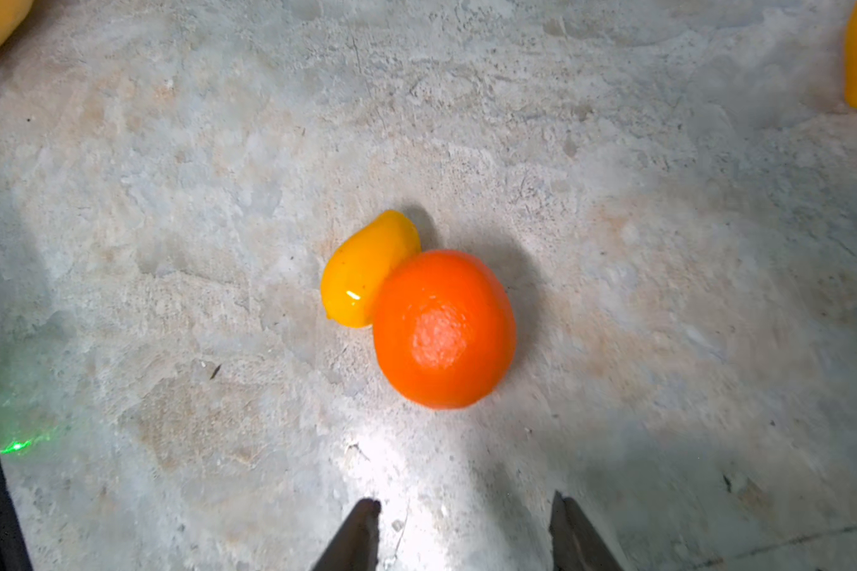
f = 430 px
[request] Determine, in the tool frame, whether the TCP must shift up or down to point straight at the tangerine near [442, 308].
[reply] Up
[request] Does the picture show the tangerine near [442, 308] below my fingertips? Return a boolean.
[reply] False
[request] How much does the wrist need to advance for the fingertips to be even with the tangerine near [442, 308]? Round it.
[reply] 4 centimetres
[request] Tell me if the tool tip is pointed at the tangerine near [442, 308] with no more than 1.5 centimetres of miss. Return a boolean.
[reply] False
